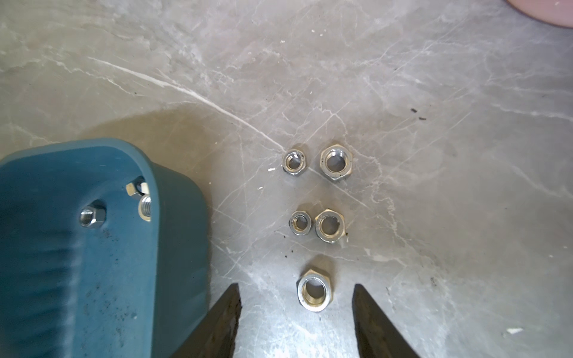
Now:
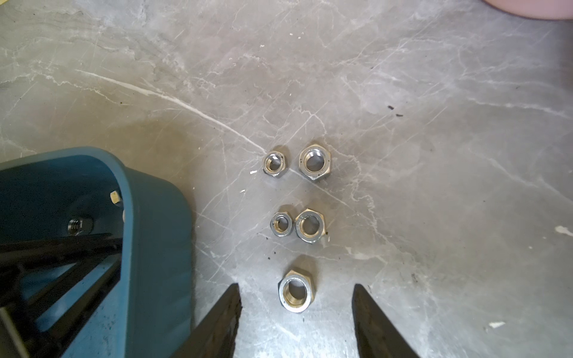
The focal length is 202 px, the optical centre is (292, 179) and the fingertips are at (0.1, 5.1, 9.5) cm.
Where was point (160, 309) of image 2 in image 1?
[181, 304]
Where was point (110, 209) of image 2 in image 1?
[124, 201]
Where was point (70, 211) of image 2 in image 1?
[83, 201]
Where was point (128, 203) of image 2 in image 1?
[154, 198]
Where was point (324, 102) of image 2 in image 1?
[345, 102]
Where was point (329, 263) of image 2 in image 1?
[347, 264]
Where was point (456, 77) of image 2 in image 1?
[481, 82]
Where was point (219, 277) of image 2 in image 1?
[234, 274]
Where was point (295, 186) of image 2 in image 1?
[314, 186]
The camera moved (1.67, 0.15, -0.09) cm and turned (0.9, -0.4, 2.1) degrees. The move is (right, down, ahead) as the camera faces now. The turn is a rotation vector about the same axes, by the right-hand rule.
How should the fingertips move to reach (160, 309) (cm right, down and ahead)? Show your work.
In image 1: (181, 304)
Lens distortion: small
With the camera's turn undone = (181, 304) rotated by (-0.9, 0.4, -2.1) degrees = (186, 312)
Parallax in x = 186 - 160 = 26 px
Pixels from centre = 186 - 292 = -106 px
Depth = (focal length · move right - pixels from centre · move ahead) / parallax = (202 · 1.67 - (-106) · (-0.09)) / 26 = (337.34 - 9.54) / 26 = 327.8 / 26 = 12.6 cm
Right of the camera ≈ -8.3 cm
Down from the camera ≈ 7.6 cm
Offset = (right, down, depth) - fingertips = (-8.3, 7.6, 12.6) - (0.1, 5.1, 9.5) = (-8.4, 2.5, 3.1) cm
If I closed now, would that point be between the fingertips? no
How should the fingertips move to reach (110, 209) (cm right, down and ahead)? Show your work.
In image 1: (124, 201)
Lens distortion: small
With the camera's turn undone = (124, 201) rotated by (-0.9, 0.4, -2.1) degrees = (127, 210)
Parallax in x = 127 - 110 = 17 px
Pixels from centre = 127 - 292 = -165 px
Depth = (focal length · move right - pixels from centre · move ahead) / parallax = (202 · 1.67 - (-165) · (-0.09)) / 17 = (337.34 - 14.85) / 17 = 322.49 / 17 = 19.0 cm
Right of the camera ≈ -17.3 cm
Down from the camera ≈ 2.6 cm
Offset = (right, down, depth) - fingertips = (-17.3, 2.6, 19.0) - (0.1, 5.1, 9.5) = (-17.4, -2.5, 9.5) cm
If I closed now, would that point be between the fingertips? no
